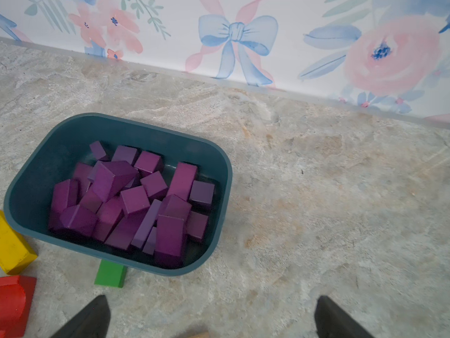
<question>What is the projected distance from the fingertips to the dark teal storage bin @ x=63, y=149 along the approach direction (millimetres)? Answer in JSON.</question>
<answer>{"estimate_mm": 211}</answer>
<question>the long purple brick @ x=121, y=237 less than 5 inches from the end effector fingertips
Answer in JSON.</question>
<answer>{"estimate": false}</answer>
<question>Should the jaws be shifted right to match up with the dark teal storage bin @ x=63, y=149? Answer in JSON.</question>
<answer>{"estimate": false}</answer>
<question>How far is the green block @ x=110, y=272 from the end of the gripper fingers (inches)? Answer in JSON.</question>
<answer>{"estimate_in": 8.1}</answer>
